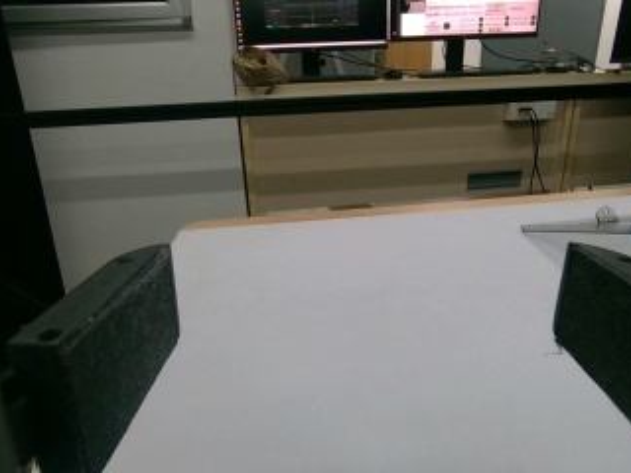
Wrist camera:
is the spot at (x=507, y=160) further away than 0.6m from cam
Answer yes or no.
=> yes
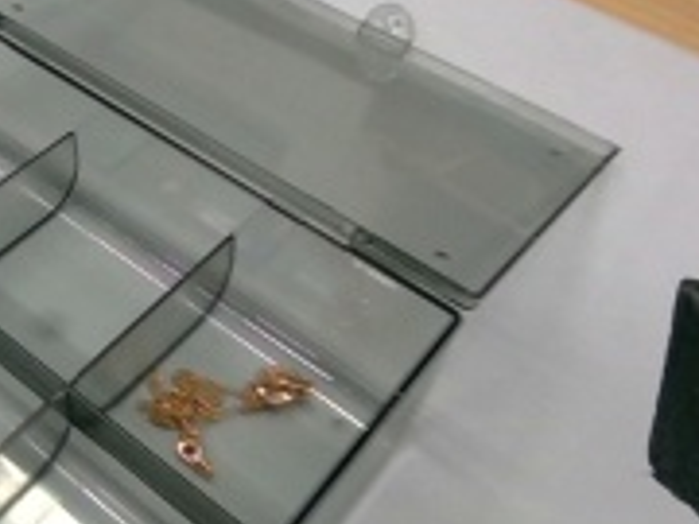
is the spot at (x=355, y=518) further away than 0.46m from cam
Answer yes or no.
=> no
